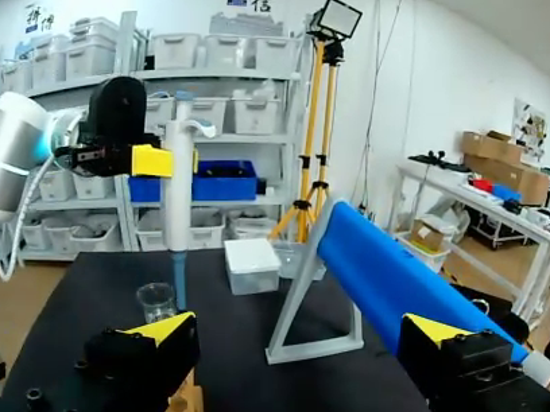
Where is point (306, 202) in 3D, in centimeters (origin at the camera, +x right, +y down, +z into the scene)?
(19.9, -2.2, 179.3)

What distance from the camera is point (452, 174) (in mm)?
1820

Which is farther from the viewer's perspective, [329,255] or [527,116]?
[527,116]

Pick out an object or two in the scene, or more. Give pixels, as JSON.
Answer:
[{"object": "small clear beaker", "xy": [157, 302]}]

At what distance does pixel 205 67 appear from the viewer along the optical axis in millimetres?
1648

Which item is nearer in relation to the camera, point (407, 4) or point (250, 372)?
point (250, 372)

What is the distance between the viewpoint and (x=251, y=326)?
0.48 meters

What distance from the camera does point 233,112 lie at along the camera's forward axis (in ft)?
5.61

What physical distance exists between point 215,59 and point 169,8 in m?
0.88

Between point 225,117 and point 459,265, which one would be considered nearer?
point 225,117

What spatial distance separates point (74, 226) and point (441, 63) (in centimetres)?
370.2

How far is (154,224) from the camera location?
204.4 cm

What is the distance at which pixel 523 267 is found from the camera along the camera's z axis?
2.02 metres

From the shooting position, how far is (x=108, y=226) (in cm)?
187.9

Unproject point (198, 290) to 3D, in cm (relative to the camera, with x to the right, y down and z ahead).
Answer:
(-16.5, 17.8, 57.6)

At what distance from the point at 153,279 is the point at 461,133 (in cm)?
338.9

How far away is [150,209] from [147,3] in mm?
1731

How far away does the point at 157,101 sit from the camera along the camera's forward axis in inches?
58.92
